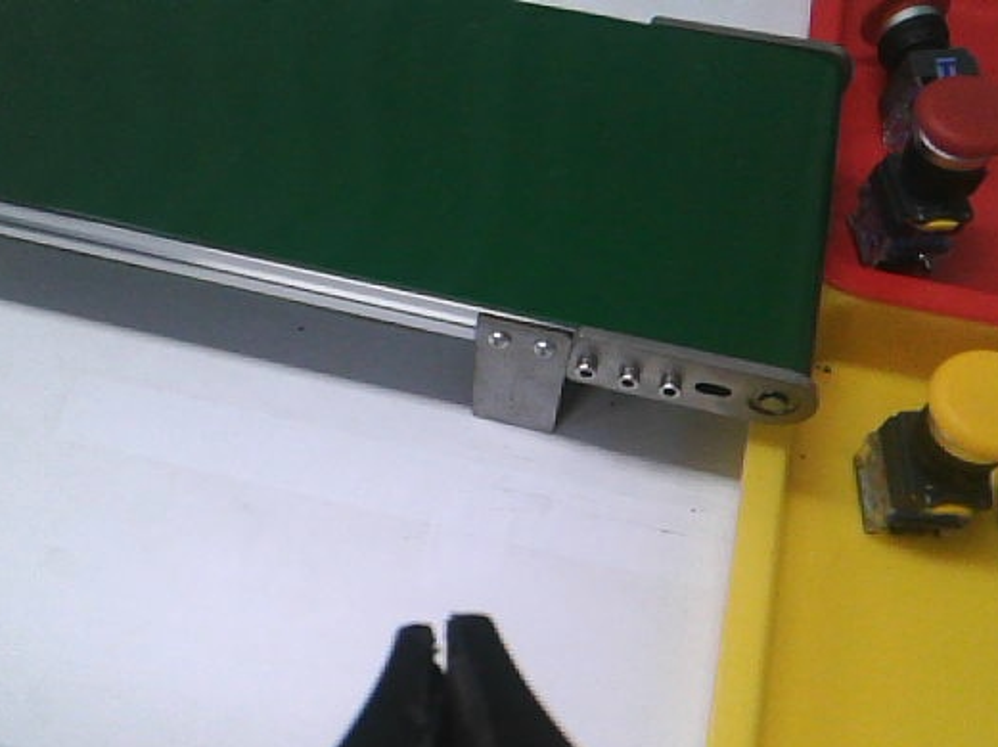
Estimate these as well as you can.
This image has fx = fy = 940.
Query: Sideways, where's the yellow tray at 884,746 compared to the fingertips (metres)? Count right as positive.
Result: +0.144
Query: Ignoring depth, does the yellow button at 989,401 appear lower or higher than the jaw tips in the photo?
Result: higher
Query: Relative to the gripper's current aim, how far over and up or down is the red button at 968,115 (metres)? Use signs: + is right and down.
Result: +0.187, -0.059
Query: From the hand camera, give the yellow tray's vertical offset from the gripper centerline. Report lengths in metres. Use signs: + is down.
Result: +0.136
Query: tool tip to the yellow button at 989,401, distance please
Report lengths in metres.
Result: 0.242
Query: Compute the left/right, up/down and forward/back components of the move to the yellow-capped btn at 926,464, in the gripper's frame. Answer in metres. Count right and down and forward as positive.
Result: +0.157, +0.048, +0.194
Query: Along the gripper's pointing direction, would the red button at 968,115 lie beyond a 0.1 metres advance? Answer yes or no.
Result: yes
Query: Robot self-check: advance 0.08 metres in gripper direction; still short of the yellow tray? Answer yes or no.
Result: yes
